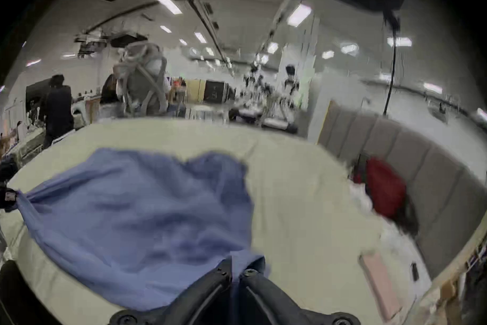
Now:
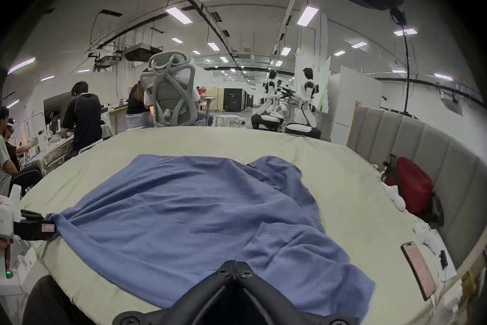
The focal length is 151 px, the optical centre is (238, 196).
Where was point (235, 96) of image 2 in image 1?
[216, 89]
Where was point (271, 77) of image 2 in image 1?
[252, 72]
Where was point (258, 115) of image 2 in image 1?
[236, 108]
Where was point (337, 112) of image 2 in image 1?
[316, 109]
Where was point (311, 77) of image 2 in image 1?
[293, 75]
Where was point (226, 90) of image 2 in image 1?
[207, 82]
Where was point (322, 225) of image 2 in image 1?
[252, 229]
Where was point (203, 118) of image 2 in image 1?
[173, 110]
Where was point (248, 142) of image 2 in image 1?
[205, 136]
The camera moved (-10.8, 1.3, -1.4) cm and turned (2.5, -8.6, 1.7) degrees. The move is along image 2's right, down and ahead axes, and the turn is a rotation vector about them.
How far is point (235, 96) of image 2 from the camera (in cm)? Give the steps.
Match in image 1: (216, 89)
Lens distortion: too large to triangulate
Depth by eye ≈ 581.7 cm
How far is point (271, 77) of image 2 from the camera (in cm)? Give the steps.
Match in image 1: (252, 72)
Lens distortion: too large to triangulate
Depth by eye ≈ 282.8 cm
